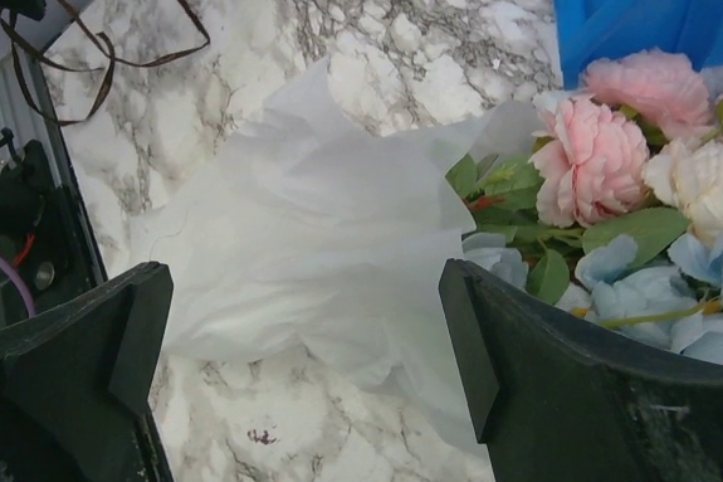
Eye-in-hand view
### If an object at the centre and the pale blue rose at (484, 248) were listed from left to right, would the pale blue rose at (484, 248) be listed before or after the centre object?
after

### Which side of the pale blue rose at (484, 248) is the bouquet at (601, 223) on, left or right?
right

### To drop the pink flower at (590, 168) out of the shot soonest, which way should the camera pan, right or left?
left

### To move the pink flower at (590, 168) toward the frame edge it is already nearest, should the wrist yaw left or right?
left

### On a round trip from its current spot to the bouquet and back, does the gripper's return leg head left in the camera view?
yes

